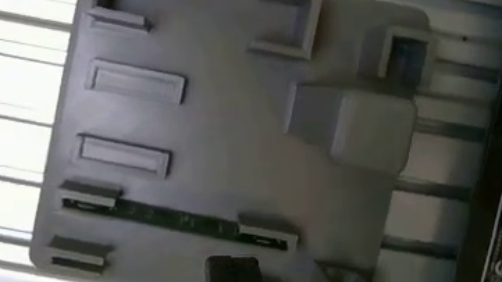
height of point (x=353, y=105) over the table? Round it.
14 cm
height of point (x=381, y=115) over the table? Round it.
15 cm
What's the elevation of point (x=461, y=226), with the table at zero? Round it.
0 cm
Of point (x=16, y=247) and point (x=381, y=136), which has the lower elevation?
Point (x=16, y=247)
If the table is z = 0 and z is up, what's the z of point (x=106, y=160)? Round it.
2 cm
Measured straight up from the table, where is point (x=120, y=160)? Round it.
2 cm
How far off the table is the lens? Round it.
35 cm
